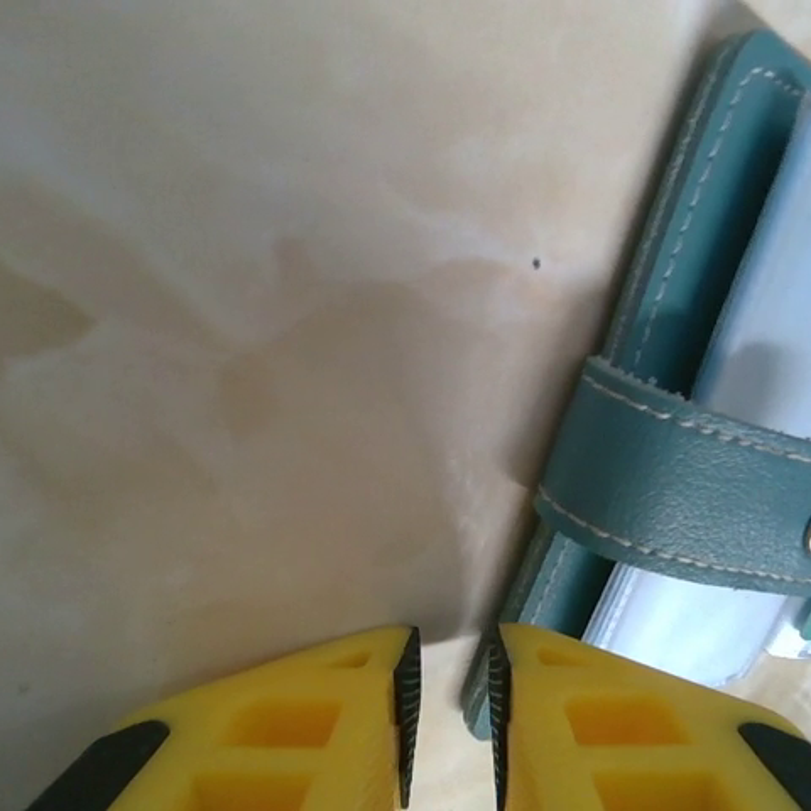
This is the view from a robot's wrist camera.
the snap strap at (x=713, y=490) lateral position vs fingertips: Right: 1.2 in.
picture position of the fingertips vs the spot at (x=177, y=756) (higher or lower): Higher.
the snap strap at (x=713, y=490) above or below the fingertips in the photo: Above.
